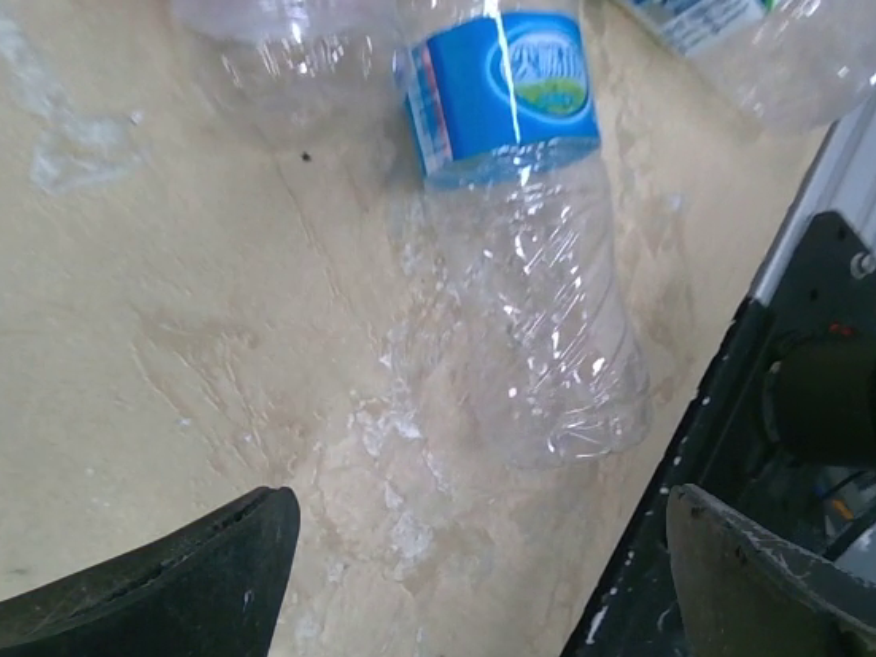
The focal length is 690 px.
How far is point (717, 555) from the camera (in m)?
0.11
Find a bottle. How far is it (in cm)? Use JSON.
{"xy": [291, 56], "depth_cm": 23.1}
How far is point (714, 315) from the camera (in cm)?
33.1
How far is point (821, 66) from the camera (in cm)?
28.6
